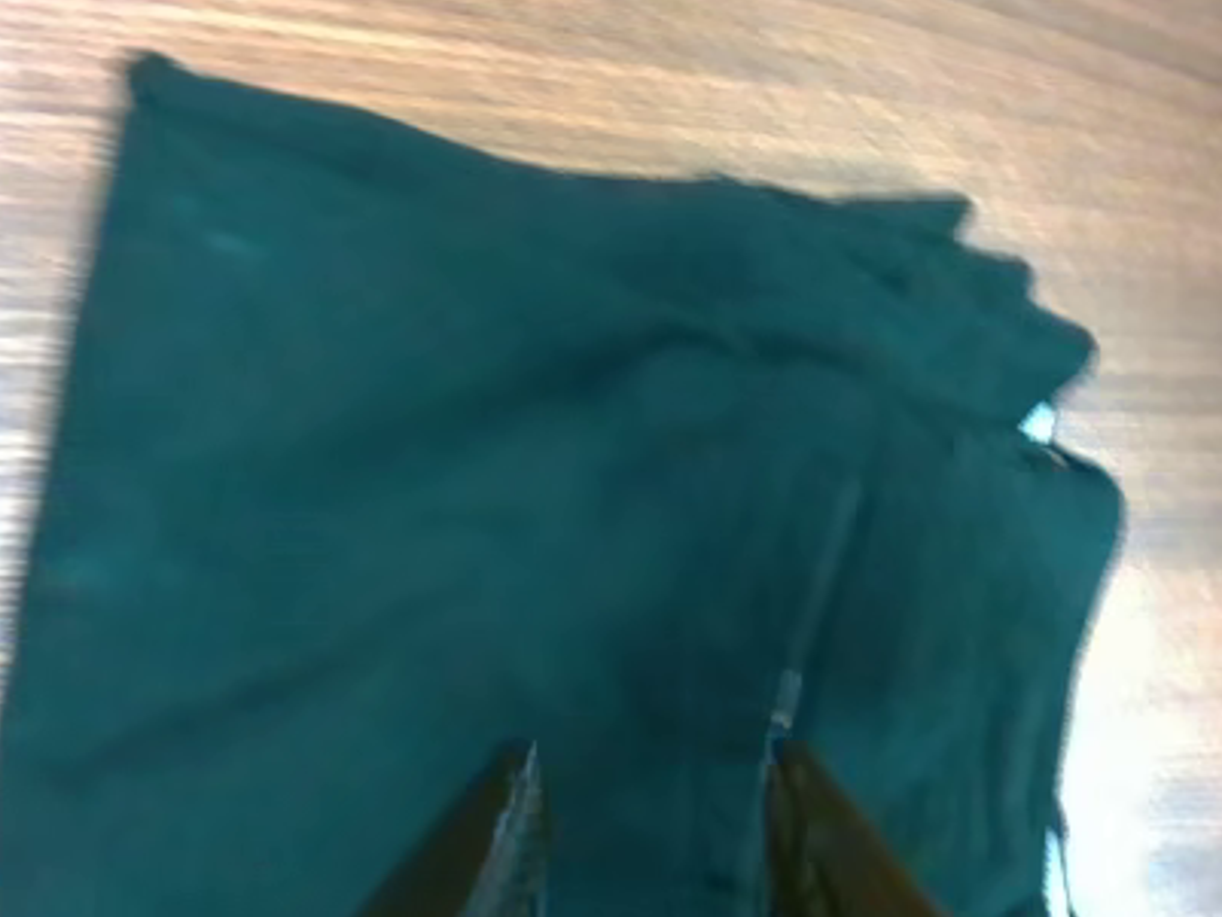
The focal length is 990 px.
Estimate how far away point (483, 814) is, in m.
0.077
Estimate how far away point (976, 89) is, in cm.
30.9
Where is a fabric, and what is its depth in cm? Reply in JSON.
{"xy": [550, 464], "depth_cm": 24.0}
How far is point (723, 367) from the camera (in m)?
0.260
